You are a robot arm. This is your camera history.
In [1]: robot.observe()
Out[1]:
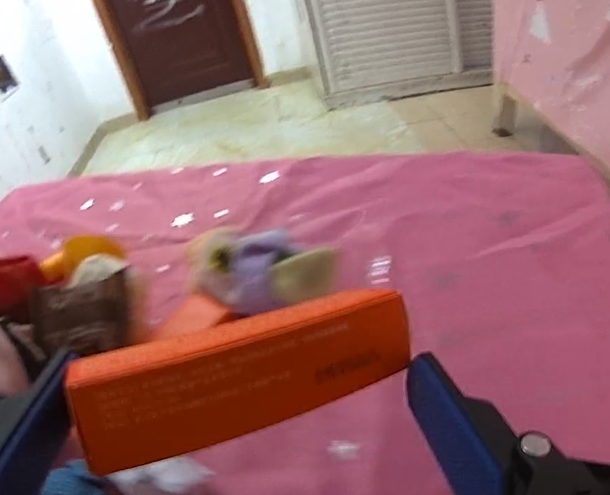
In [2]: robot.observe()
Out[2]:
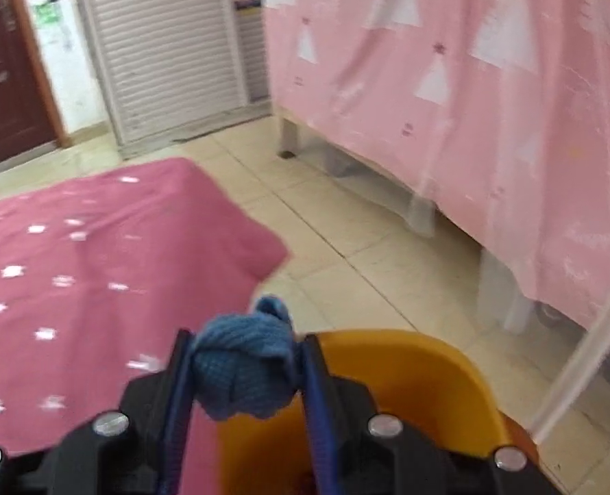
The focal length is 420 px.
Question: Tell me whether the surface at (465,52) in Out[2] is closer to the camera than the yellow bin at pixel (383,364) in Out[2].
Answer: no

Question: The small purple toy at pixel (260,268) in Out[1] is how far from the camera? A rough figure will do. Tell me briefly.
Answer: About 198mm.

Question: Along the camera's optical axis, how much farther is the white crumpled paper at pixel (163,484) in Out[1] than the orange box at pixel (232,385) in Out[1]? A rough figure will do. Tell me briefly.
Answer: Roughly 35mm farther from the camera.

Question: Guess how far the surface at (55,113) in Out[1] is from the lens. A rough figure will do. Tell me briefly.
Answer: Estimated at 2016mm.

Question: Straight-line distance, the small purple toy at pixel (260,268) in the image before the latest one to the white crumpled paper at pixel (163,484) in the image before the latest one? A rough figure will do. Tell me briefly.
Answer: Roughly 107mm.

